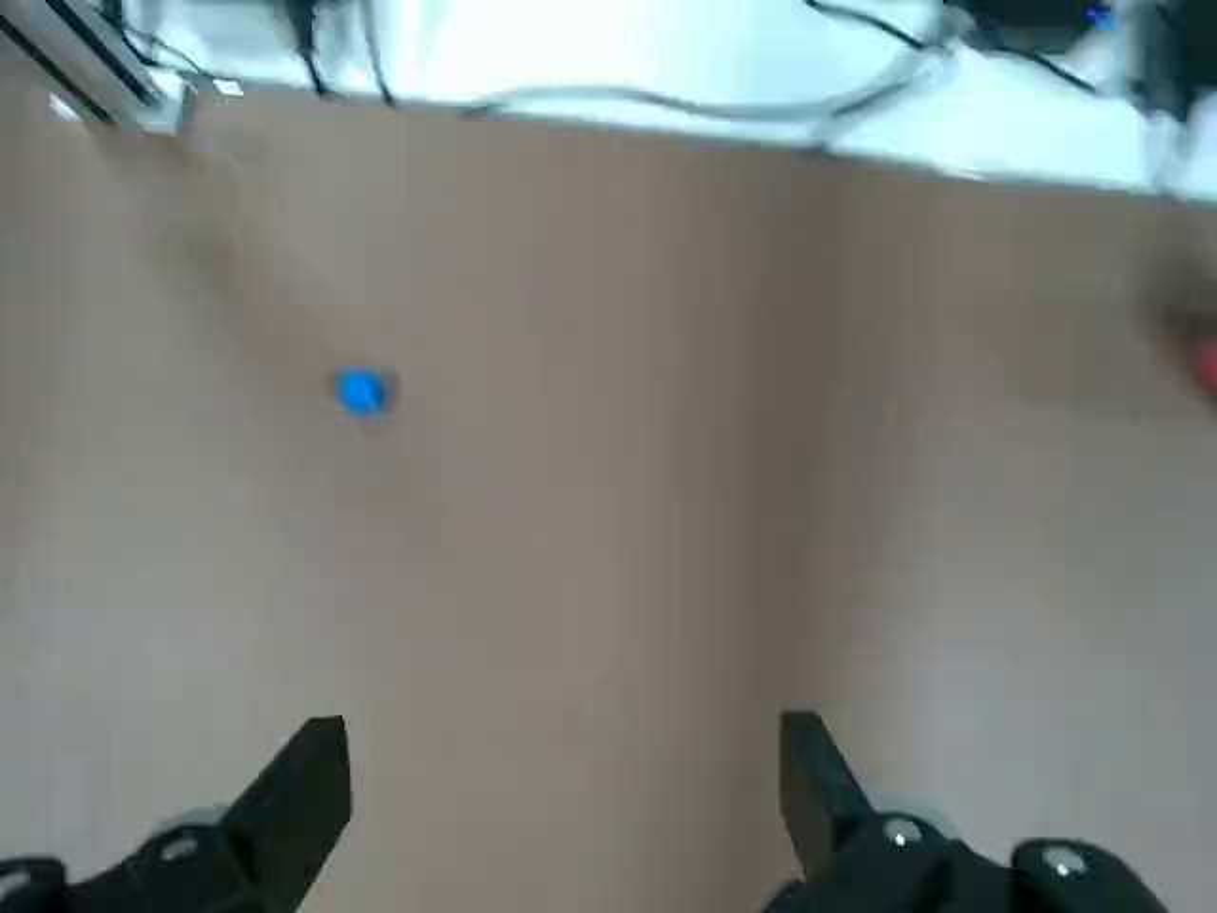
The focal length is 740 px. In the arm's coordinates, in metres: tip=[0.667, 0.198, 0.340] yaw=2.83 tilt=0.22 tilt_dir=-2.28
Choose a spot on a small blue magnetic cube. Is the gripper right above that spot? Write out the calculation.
Small blue magnetic cube: pixel (362, 388)
Spot straight below the gripper: (556, 588)
Gap right in the picture ≈ -0.123 m
Gap up in the picture ≈ 0.128 m
Picture right, in the arm's axes = (cos(yaw), sin(yaw)) = (cos(2.83), sin(2.83)) = (-0.952, 0.307)
Picture up, in the arm's axes = (-sin(yaw), cos(yaw)) = (-0.307, -0.952)
Move = gap right * picture right + gap up * picture up = -0.123 * (-0.952, 0.307) + 0.128 * (-0.307, -0.952) = (0.078, -0.160) m
Goal = tip + move = (0.667, 0.198) + (0.078, -0.160) = (0.745, 0.038) m
Distance to move = sqrt(0.078^2 + (-0.160)^2) = 0.178 m
Lined up (within 0.02 m)? 0.178 >= 0.02, so no
